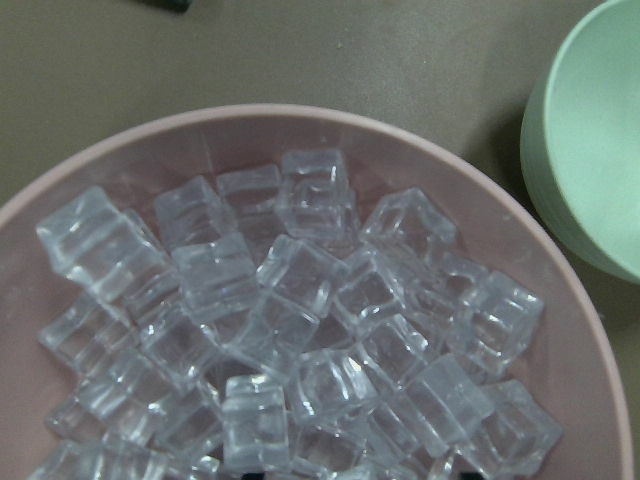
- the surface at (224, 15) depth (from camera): 23.6cm
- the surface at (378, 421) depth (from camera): 16.6cm
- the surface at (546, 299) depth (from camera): 14.6cm
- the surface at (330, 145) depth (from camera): 14.4cm
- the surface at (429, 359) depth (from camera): 16.4cm
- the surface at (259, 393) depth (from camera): 15.8cm
